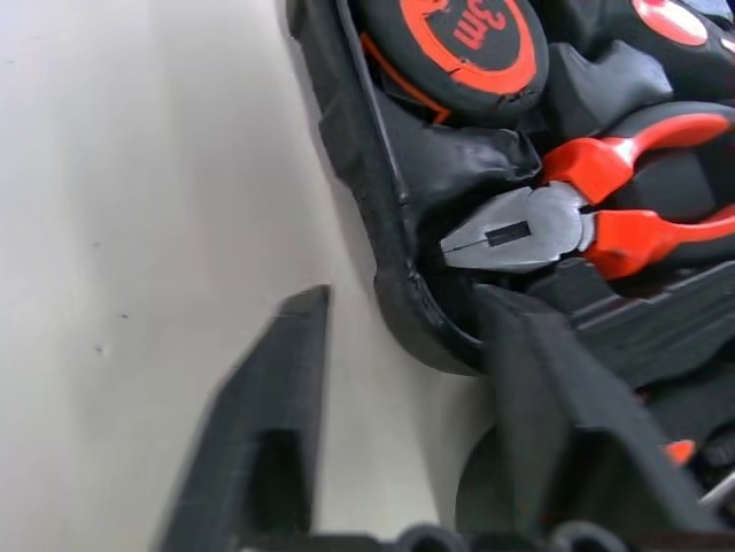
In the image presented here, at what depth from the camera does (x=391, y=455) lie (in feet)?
0.382

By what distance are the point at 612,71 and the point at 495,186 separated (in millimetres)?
68

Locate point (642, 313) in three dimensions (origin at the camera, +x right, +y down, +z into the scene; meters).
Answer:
(0.077, 0.010, 0.127)

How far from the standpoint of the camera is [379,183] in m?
0.111

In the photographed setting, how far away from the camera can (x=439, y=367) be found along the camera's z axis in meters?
0.123

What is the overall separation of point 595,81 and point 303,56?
0.093 meters

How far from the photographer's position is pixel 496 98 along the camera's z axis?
126mm

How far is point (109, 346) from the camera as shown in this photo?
9.9 centimetres

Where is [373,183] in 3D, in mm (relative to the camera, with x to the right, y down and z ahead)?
(2, -23, 111)

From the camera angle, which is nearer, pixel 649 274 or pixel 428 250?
pixel 428 250

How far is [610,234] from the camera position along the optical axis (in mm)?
133

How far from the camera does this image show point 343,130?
11.7cm

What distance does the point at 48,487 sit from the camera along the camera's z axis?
90mm

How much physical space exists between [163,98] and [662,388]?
0.521 ft

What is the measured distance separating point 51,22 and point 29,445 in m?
0.096

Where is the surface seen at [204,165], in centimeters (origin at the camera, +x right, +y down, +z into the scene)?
(-4.0, -2.8, 11.4)

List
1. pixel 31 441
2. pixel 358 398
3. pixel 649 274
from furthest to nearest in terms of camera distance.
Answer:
1. pixel 649 274
2. pixel 358 398
3. pixel 31 441

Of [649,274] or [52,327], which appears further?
[649,274]

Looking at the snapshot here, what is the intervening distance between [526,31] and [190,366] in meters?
0.132

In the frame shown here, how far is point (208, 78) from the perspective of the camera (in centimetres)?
11.9

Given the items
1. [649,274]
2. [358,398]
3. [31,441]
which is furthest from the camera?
[649,274]

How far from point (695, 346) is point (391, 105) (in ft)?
0.372

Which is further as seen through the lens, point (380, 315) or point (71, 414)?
point (380, 315)
